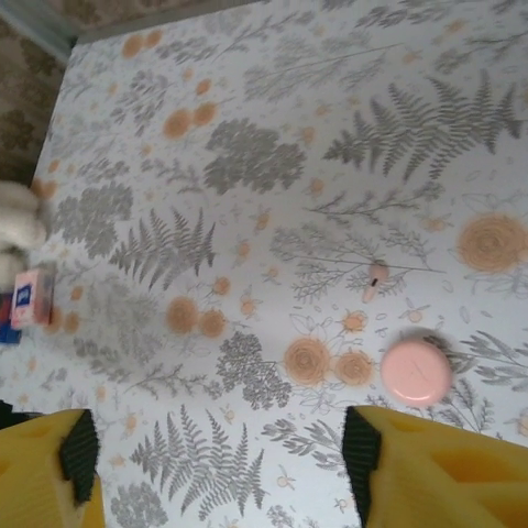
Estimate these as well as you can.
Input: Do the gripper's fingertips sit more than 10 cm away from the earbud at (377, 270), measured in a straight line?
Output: Yep
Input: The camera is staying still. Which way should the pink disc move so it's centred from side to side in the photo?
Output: Left
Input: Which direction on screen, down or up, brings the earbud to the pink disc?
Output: Down
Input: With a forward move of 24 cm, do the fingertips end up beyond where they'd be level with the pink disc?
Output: Yep
